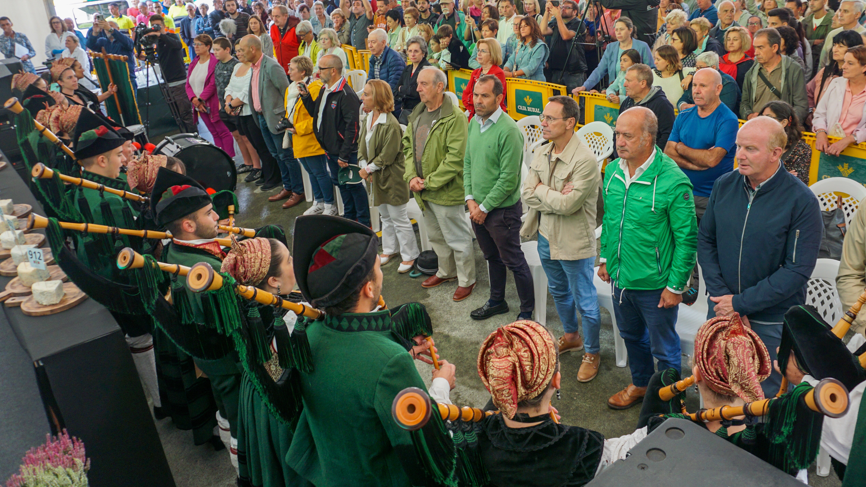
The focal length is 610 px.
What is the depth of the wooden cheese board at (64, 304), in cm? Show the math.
Opposite edges: (22, 312), (81, 290)
Actual size ≈ 26.4 cm
Apparent size = √((81 - 22)² + (312 - 290)²) = 63 px
Depth = focal length × actual size / apparent size = 610 × 26.4 / 63 = 255.6 cm
